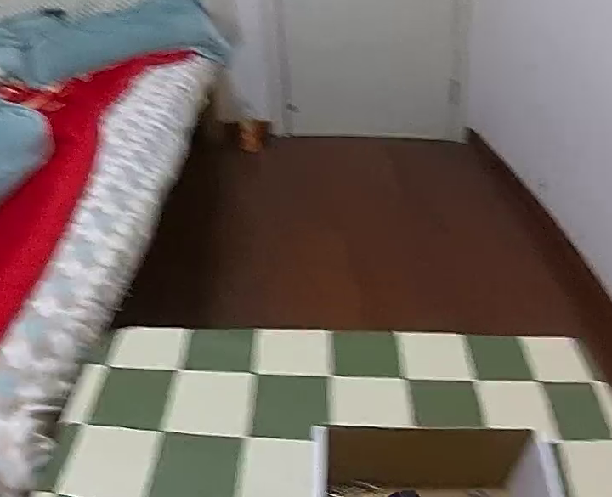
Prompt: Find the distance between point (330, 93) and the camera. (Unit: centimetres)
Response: 228.2 centimetres

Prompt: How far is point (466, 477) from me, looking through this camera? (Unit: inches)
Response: 14.9 inches

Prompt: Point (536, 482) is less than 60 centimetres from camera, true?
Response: yes

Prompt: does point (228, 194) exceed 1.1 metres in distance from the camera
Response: yes

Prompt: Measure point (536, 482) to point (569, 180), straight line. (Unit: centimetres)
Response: 141.5 centimetres

